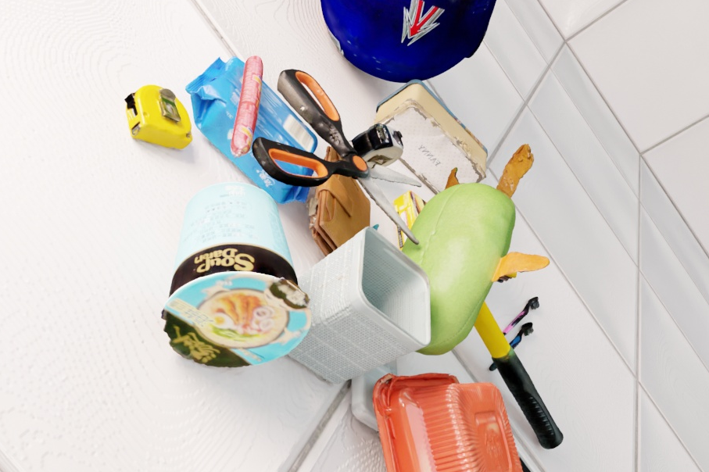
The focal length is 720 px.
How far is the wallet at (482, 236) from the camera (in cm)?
98.8
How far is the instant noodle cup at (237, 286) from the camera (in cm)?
56.5
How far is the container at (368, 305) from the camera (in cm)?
64.2
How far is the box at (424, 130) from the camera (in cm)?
101.0
